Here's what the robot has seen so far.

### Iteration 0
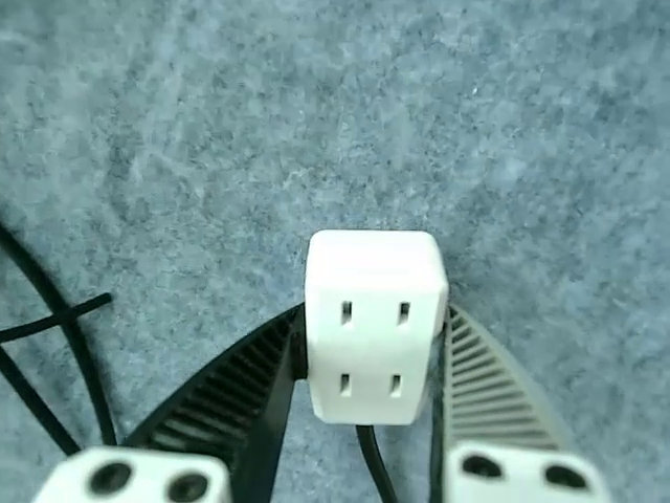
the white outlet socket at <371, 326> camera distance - 4.4 inches
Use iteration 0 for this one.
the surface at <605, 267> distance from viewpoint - 5.0 inches
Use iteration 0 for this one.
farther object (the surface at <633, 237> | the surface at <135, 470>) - The surface at <633, 237>

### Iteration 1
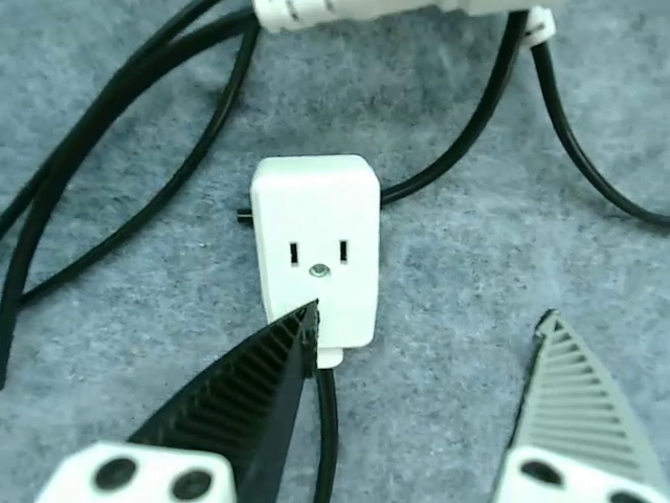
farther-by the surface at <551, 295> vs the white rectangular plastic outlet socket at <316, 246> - 1.1 inches
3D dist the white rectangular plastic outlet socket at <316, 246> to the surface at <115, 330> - 2.5 inches
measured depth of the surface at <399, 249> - 5.3 inches

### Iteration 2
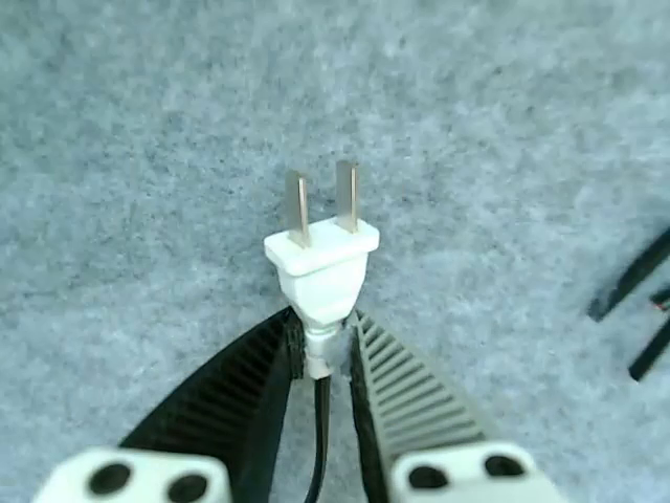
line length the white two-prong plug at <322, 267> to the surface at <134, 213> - 2.0 inches
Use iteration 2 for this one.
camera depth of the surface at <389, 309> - 5.0 inches
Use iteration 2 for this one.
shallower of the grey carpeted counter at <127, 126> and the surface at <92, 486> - The surface at <92, 486>

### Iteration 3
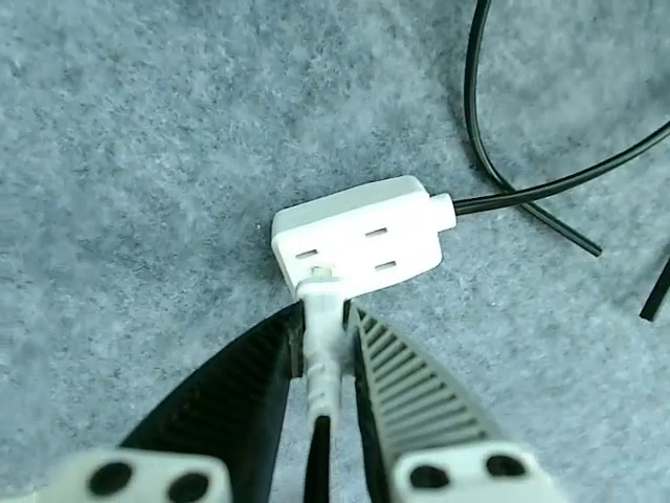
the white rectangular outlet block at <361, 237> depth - 5.7 inches
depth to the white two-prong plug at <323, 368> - 4.9 inches
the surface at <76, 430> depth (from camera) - 7.5 inches
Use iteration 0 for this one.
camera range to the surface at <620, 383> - 5.4 inches
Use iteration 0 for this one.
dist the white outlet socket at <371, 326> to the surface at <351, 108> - 2.2 inches
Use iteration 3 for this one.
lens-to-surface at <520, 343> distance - 7.6 inches
